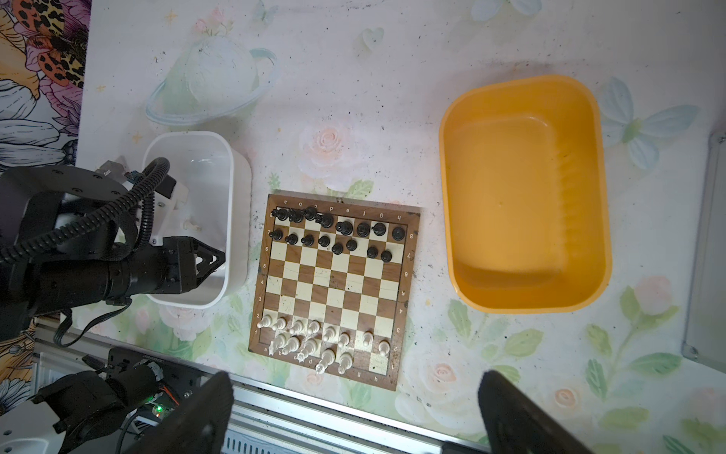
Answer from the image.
**Ignore everything else; how wide is the board at pixel (349, 290)?**
Around 23.9 centimeters.

**depth of the yellow plastic tray at pixel (520, 142)**
Around 34.1 centimeters.

